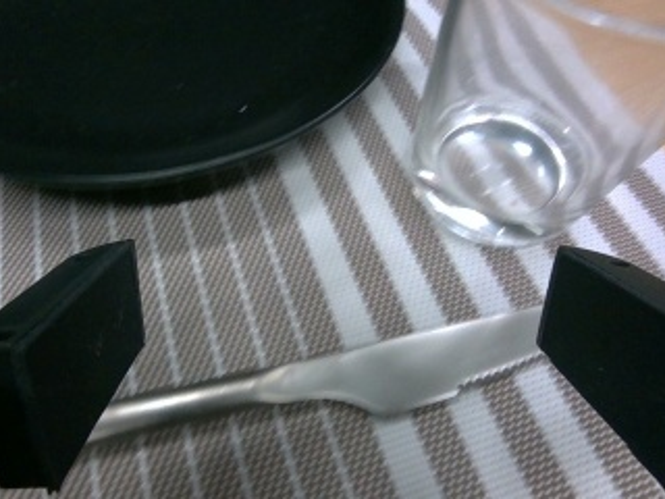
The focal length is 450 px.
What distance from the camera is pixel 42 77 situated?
6.97 inches

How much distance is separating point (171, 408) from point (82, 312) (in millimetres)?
64

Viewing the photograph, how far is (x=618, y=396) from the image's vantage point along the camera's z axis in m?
0.078

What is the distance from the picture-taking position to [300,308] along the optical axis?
0.145 meters

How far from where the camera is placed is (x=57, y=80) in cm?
17.7

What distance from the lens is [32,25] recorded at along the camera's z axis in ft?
0.629

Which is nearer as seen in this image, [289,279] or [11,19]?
[289,279]

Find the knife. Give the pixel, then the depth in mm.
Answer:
(348, 375), 131 mm

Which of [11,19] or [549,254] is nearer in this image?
[549,254]

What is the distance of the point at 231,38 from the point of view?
0.196 m

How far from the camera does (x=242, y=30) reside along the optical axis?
7.84 inches

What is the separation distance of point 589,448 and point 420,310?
59 mm

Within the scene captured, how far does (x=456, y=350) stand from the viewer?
0.138m

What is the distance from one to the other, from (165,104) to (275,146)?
5.9cm

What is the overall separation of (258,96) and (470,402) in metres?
0.134

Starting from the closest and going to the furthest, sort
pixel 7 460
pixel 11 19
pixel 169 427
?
1. pixel 7 460
2. pixel 169 427
3. pixel 11 19

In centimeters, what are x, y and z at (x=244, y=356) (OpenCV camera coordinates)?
(-2.7, 3.3, 13.6)

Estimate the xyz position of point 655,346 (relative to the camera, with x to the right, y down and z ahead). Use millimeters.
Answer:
(48, 14, 71)
